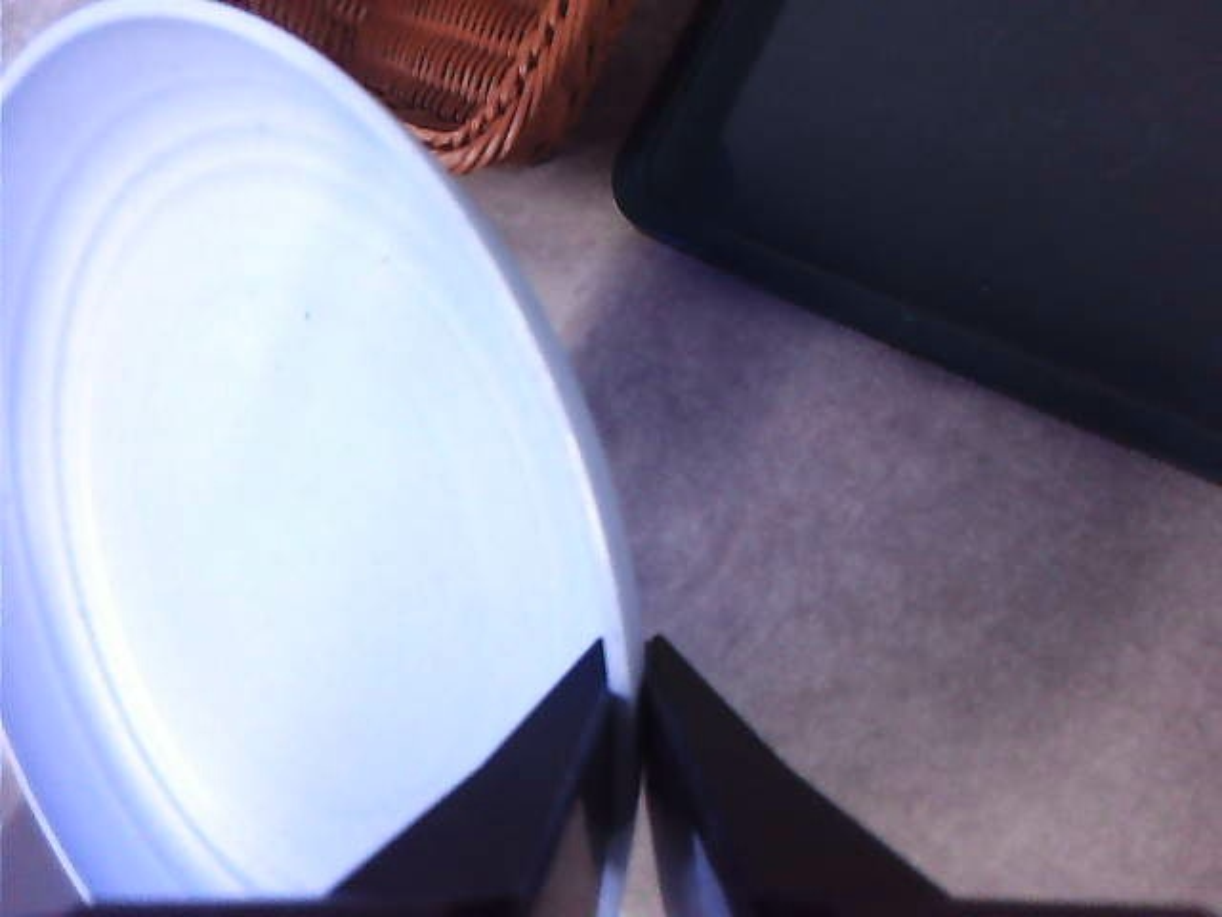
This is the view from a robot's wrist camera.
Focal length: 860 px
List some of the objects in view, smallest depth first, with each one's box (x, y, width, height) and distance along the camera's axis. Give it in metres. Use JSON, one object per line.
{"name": "black tray", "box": [615, 0, 607, 481], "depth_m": 0.262}
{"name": "brown wicker basket", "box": [227, 0, 407, 172], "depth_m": 0.358}

